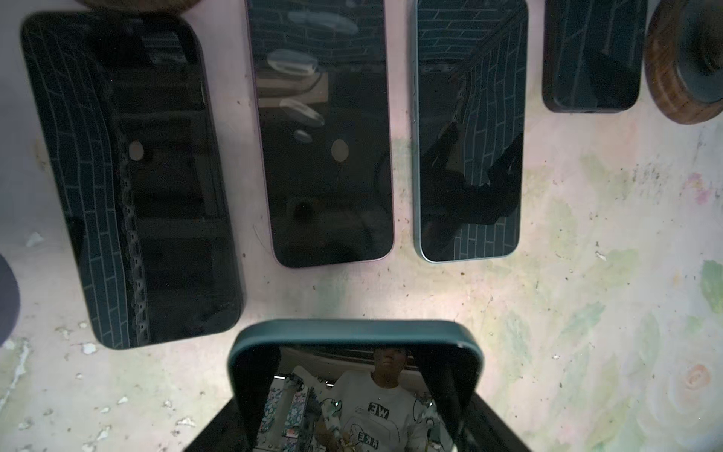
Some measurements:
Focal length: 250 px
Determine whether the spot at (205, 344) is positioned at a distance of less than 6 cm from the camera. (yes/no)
No.

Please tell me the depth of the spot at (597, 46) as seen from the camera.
17 cm.

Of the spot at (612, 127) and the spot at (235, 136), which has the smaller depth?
The spot at (235, 136).

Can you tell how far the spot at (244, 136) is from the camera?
14 cm.

